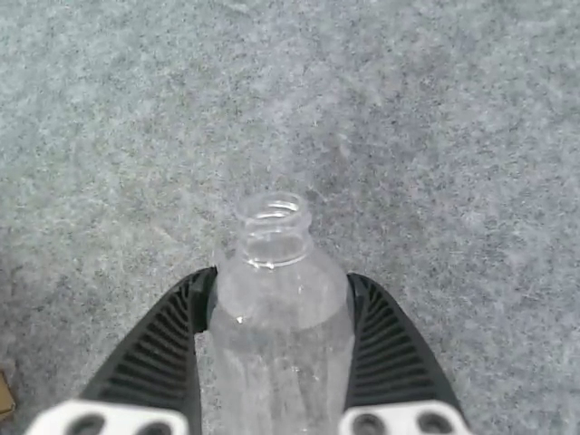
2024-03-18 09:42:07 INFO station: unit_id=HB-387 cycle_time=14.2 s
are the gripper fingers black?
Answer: Yes, they're black.
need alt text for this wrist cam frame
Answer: A gripper holds a clear, open bottle above a grey felt-like surface.
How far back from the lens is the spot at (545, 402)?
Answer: Around 170 mm
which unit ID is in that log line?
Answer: The unit ID is HB-387.
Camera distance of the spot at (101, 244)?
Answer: Around 213 mm
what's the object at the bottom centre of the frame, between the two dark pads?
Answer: a clear plastic bottle
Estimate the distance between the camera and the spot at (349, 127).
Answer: Around 209 mm
